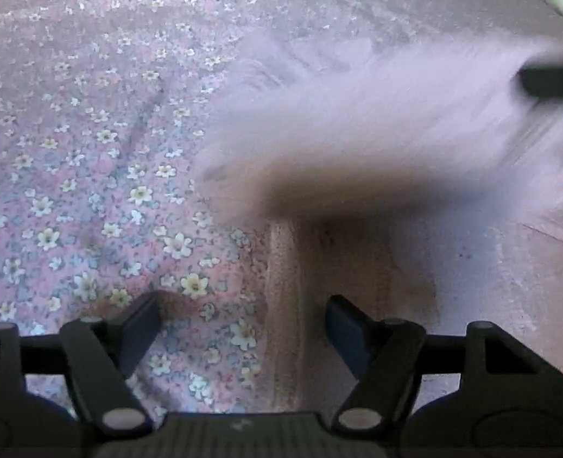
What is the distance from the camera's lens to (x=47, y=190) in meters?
0.171

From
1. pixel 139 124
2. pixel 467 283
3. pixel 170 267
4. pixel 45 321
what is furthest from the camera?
pixel 139 124

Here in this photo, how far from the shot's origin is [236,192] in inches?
7.46

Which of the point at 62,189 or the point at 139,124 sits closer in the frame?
the point at 62,189

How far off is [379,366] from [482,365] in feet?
0.074

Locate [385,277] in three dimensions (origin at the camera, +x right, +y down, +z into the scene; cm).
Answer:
(4.7, 2.2, 17.9)

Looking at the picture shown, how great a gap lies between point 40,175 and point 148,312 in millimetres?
105

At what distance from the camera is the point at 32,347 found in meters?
0.083

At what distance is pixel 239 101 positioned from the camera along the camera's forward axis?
0.234 meters

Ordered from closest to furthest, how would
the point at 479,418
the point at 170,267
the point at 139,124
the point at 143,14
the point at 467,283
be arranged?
the point at 479,418
the point at 170,267
the point at 467,283
the point at 139,124
the point at 143,14

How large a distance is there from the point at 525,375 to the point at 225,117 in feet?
0.654

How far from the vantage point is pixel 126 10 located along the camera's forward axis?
29.0cm

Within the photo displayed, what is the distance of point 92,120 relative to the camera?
204mm

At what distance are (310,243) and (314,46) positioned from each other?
18.6cm

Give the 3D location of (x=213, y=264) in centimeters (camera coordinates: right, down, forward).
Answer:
(-2.8, 1.5, 16.7)

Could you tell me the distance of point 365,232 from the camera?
0.629ft

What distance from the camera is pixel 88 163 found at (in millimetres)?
186

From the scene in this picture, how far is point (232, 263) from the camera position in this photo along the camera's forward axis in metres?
0.170

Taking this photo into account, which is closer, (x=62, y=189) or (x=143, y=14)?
(x=62, y=189)

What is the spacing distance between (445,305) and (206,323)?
0.108 metres

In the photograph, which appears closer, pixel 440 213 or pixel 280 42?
pixel 440 213

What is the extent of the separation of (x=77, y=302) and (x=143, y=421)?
0.101 metres

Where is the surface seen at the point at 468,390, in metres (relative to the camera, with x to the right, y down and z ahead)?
(0.036, 0.031, 0.066)
